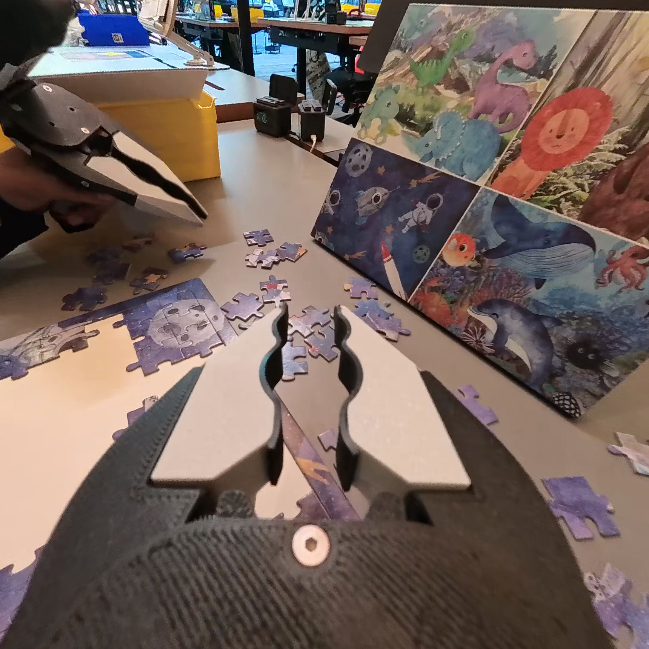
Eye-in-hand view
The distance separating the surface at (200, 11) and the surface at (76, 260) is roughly 487.0 centimeters.
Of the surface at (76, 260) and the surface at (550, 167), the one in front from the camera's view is the surface at (550, 167).
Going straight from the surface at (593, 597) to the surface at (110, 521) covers 22.3 centimeters.
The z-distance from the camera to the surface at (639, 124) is 19.7 centimeters.
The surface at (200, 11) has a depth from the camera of 353.0 centimeters.
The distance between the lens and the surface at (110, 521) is 5.4 centimeters.
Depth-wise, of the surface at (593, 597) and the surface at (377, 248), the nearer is the surface at (593, 597).
